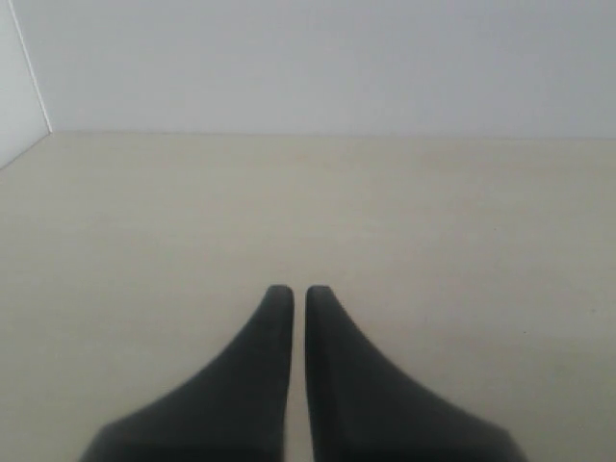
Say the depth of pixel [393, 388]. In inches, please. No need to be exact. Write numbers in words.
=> Three inches.
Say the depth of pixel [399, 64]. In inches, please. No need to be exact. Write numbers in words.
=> Twenty-five inches.
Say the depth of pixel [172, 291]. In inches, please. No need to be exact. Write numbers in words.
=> Sixteen inches.
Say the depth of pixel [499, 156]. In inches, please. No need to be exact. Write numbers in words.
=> Twenty-five inches.
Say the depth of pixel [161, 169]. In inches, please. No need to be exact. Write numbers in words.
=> Twenty-five inches.
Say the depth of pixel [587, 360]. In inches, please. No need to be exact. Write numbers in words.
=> Thirteen inches.
